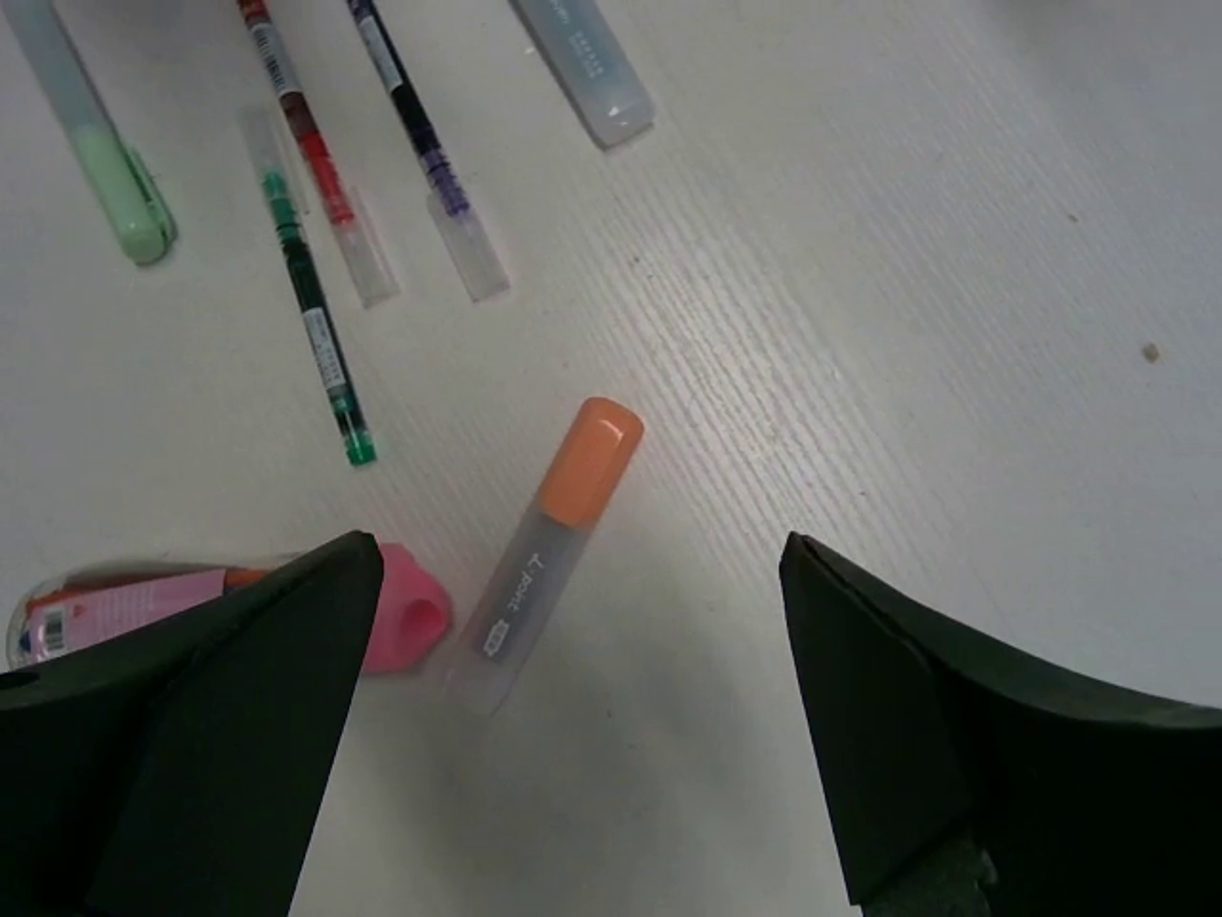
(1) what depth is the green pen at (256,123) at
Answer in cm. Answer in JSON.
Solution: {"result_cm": 28.2}
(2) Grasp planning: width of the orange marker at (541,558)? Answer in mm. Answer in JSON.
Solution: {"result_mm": 24}
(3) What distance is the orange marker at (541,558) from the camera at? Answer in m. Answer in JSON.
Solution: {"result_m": 0.259}
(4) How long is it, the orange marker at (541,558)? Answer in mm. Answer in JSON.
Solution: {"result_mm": 119}
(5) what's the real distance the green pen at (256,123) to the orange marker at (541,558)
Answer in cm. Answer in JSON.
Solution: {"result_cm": 19.8}
